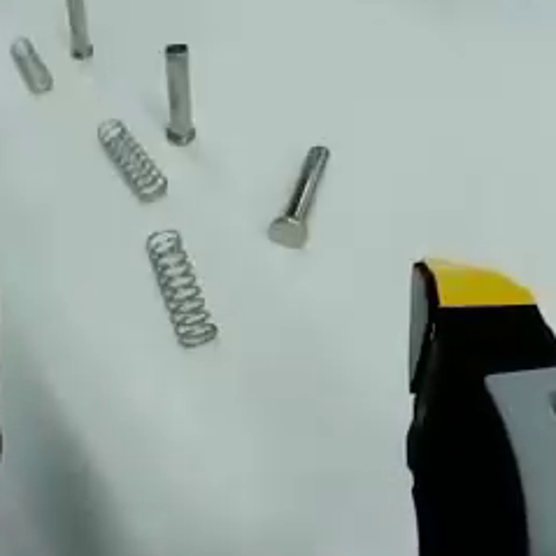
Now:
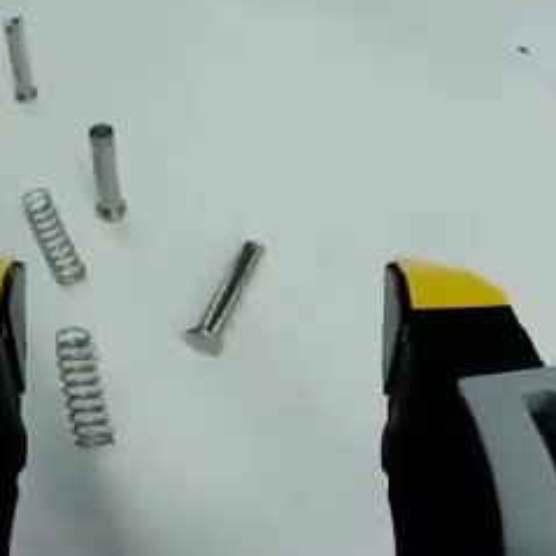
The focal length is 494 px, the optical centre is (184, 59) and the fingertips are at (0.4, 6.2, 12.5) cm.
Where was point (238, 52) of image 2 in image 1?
[276, 5]
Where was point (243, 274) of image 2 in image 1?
[315, 171]
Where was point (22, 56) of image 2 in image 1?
[80, 13]
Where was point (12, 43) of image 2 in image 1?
out of view
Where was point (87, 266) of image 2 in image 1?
[167, 180]
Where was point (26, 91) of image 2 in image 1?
[83, 49]
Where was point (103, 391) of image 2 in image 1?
[199, 289]
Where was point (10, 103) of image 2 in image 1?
[68, 61]
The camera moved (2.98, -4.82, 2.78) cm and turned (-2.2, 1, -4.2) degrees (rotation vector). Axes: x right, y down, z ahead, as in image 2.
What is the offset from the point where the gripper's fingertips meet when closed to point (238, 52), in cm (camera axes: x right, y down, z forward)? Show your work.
Match in image 1: (276, 5)
Lens distortion: small
Corrected for the turn = (276, 5) rotated by (2.2, -1, 4.2) degrees = (272, -7)
Parallax in y = -7 − 52 = -59 px
Pixels from centre = -7 − 59 = -66 px
Depth = (focal length × move down − pixels from centre × move ahead) ÷ parallax = (494 × (-4.82) − (-66) × 2.78) ÷ (-59) = (-2381.08 − (-183.48)) ÷ (-59) = -2197.6 ÷ (-59) = 37.2 cm
Right of the camera = (x − centre x) × depth ÷ focal length = (238 − 184) × 37.2 ÷ 494 = 4.1 cm
Down from the camera = (y − centre y) × depth ÷ focal length = (52 − 59) × 37.2 ÷ 494 = -0.5 cm
From the fingertips = (right, down, depth) − fingertips = (4.1, -0.5, 37.2) − (0.4, 6.2, 12.5) = (3.7, -6.7, 24.7) cm
If I closed now, would that point be between the fingertips? no
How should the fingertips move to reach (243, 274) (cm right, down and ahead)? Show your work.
Match in image 1: (315, 171)
Lens distortion: too large to triangulate
Depth by eye ≈ 21.7 cm
Right of the camera ≈ 2.8 cm
Down from the camera ≈ 10.2 cm
From the fingertips = (right, down, depth) − fingertips = (2.8, 10.2, 21.7) − (0.4, 6.2, 12.5) = (2.4, 4.0, 9.2) cm
If I closed now, would that point be between the fingertips? no
